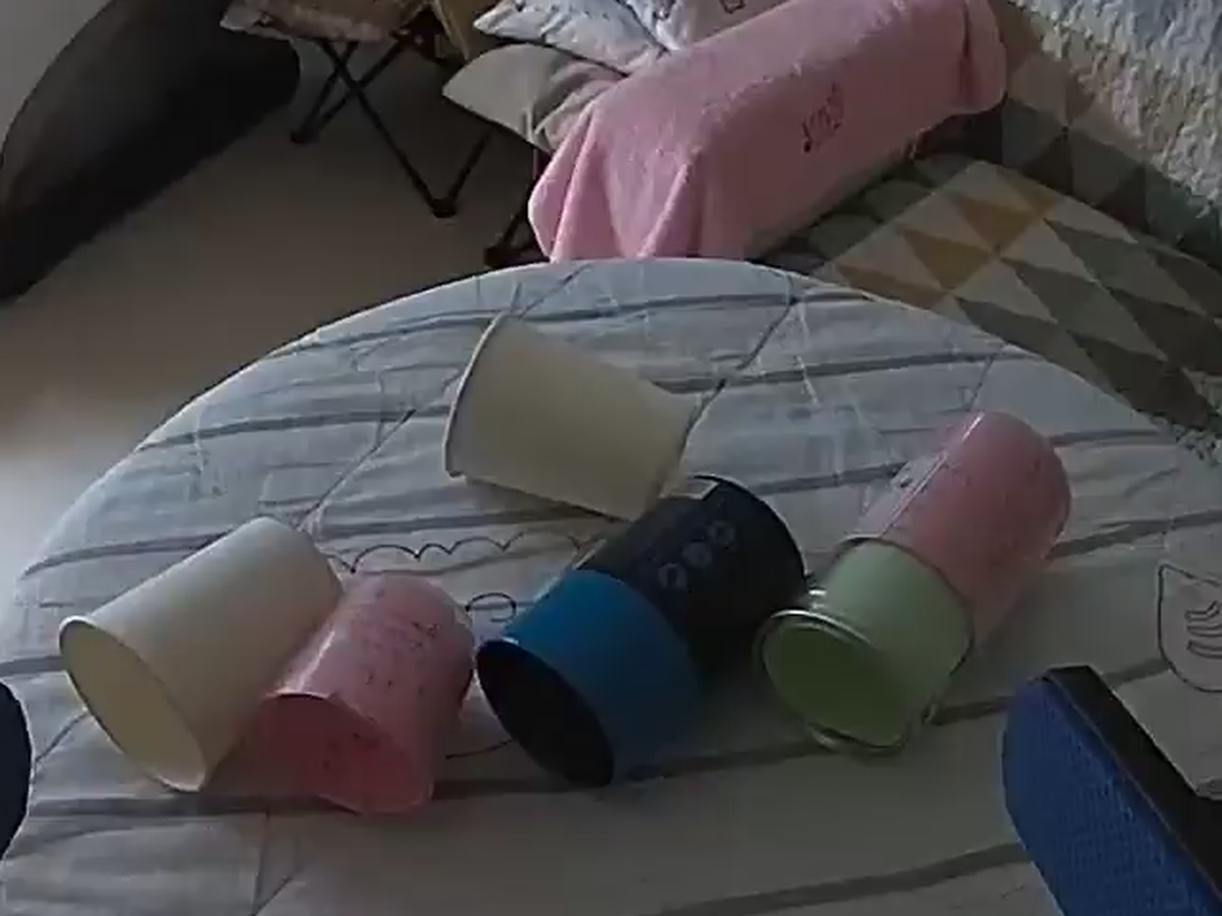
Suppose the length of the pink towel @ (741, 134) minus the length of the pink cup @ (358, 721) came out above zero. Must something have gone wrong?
no
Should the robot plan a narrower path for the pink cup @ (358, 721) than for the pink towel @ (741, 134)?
yes
